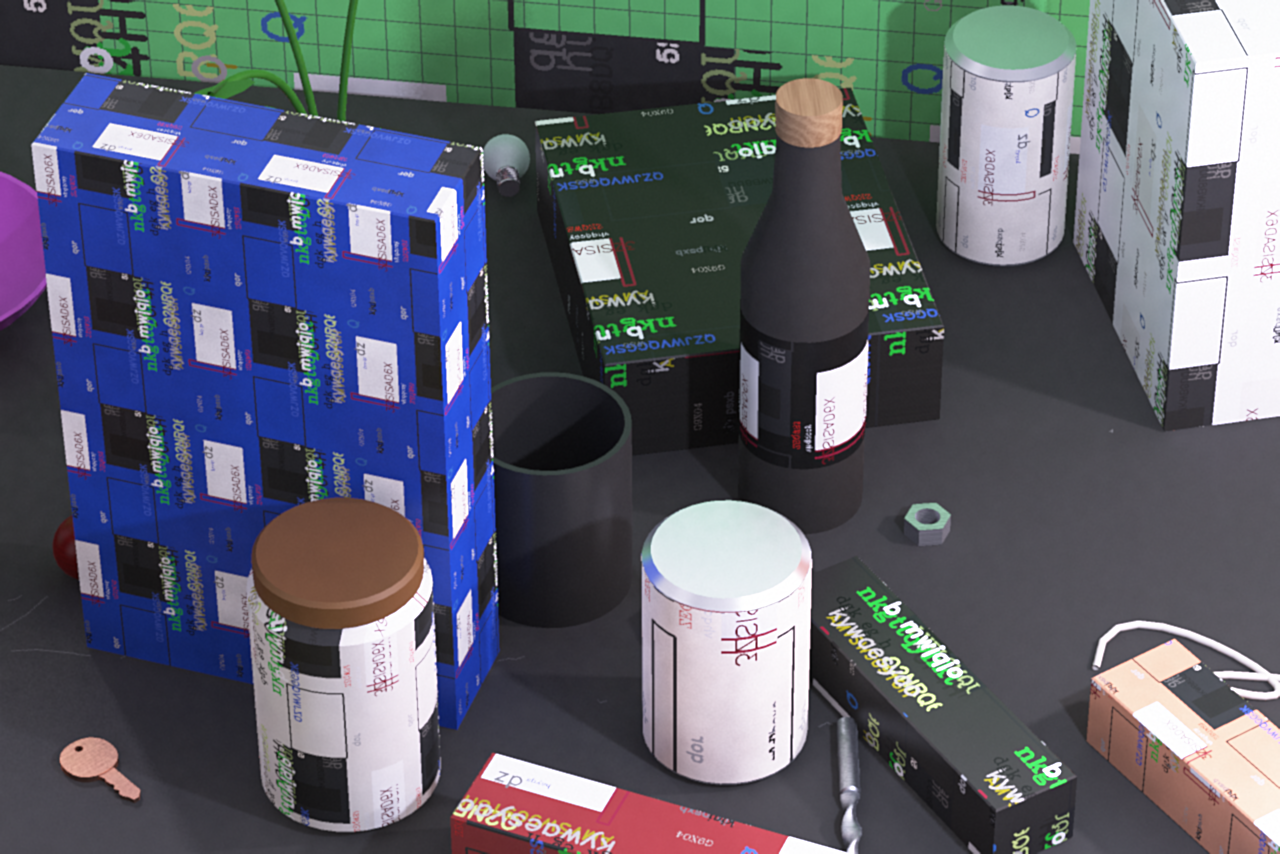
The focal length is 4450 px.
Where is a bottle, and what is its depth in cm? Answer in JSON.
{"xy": [804, 326], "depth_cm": 204.1}
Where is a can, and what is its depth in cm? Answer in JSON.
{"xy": [1005, 135], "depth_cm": 222.8}
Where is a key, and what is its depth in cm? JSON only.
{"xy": [97, 766], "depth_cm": 199.0}
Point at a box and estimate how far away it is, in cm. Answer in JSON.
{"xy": [678, 247], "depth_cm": 220.0}
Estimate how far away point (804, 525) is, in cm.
211.5
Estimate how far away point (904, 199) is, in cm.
233.1
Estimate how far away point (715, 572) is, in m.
1.93
